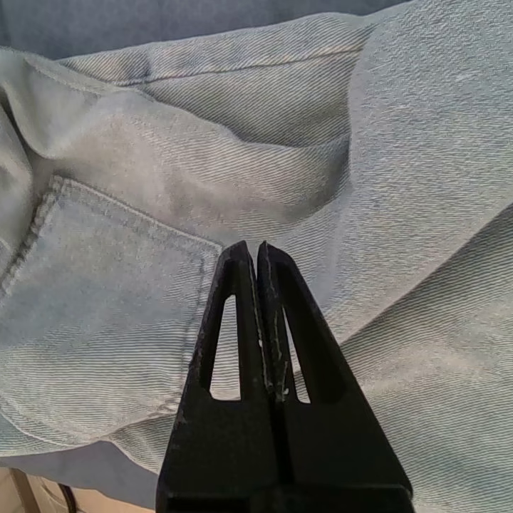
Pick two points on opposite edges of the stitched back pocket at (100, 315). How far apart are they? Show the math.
Physical size ~ 12.5 cm
Edge pixels: (45, 439), (145, 215)
Apparent size = sqrt((145 - 45)**2 + (439 - 215)**2) = 245 px
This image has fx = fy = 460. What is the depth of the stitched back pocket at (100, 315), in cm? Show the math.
Distance = focal length * physical size / apparent size = 460 * 12.5 / 245 = 23.5 cm
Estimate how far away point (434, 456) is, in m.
0.209
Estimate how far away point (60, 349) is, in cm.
23.0
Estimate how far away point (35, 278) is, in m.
0.267
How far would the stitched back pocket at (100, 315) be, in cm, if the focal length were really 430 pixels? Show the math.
Distance = focal length * physical size / apparent size = 430 * 12.5 / 245 = 21.9 cm
